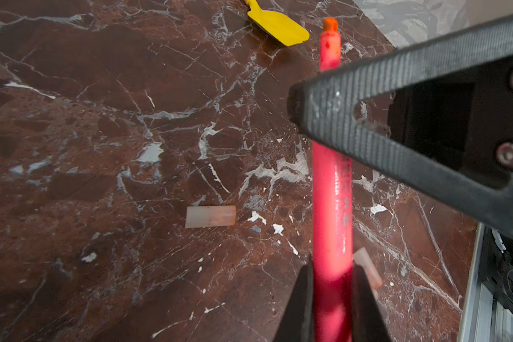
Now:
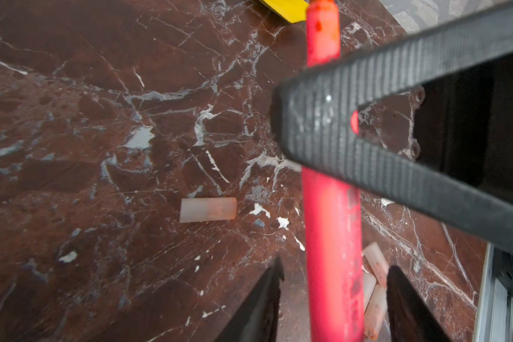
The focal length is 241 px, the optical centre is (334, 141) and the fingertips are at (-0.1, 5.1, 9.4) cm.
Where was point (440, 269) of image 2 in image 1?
[427, 274]
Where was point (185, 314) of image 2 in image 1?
[189, 310]
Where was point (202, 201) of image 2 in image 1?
[205, 208]
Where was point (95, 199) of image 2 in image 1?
[112, 207]
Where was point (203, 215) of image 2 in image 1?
[206, 222]
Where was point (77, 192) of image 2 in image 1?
[96, 201]
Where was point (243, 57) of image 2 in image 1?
[243, 78]
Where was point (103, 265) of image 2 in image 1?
[118, 265]
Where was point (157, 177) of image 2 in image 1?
[166, 188]
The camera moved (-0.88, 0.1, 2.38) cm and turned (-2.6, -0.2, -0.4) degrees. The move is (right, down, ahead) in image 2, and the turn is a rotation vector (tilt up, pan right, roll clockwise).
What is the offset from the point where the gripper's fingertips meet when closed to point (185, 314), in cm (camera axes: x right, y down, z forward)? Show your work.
Same point in image 1: (189, 310)
Lens distortion: small, but non-square pixels can throw off triangulation
Depth by eye ≈ 14.8 cm
Right of the camera ≈ -9.2 cm
Down from the camera ≈ 10.0 cm
From the fingertips = (right, down, depth) − fingertips = (-9.2, 10.0, 14.8) − (-0.1, 5.1, 9.4) = (-9.1, 4.9, 5.4) cm
Would the fingertips close on that exact spot? no
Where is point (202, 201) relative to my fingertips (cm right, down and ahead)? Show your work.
Same point in image 1: (205, 208)
Lens distortion: small
With the camera's turn undone = (205, 208) rotated by (2.6, 0.2, 0.4) degrees = (207, 195)
Parallax in y = 195 − 201 = -6 px, too small to triangulate
Depth by eye ≈ 17.0 cm
Right of the camera ≈ -9.3 cm
Down from the camera ≈ 3.9 cm
From the fingertips = (right, down, depth) − fingertips = (-9.3, 3.9, 17.0) − (-0.1, 5.1, 9.4) = (-9.2, -1.2, 7.6) cm
Would the fingertips close on that exact spot? no
